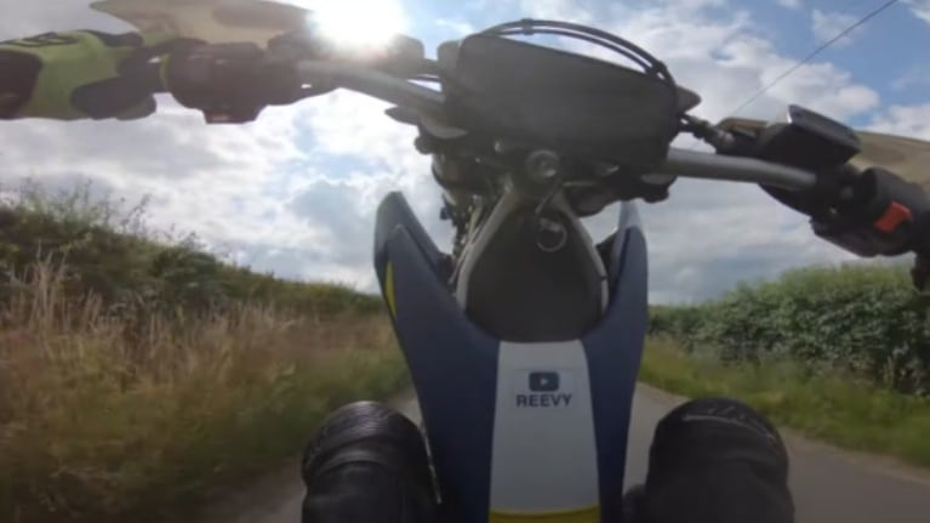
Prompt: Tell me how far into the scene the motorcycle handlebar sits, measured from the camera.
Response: 1.26 m

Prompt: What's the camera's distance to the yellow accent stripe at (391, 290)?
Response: 1.23 m

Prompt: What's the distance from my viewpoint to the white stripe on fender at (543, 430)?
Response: 1.13 m

